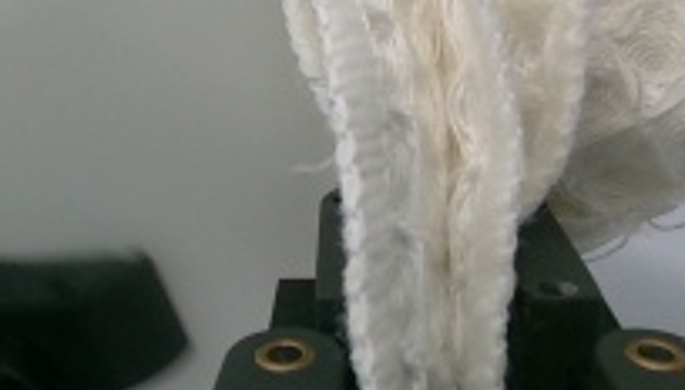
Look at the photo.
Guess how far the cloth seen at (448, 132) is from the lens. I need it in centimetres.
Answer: 8.1 centimetres
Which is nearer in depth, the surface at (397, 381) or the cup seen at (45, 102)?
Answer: the surface at (397, 381)
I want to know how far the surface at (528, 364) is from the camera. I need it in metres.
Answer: 0.076 metres
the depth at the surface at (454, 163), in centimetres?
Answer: 8.1 centimetres
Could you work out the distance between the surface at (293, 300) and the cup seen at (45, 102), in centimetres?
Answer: 6.4 centimetres
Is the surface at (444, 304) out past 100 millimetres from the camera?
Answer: no
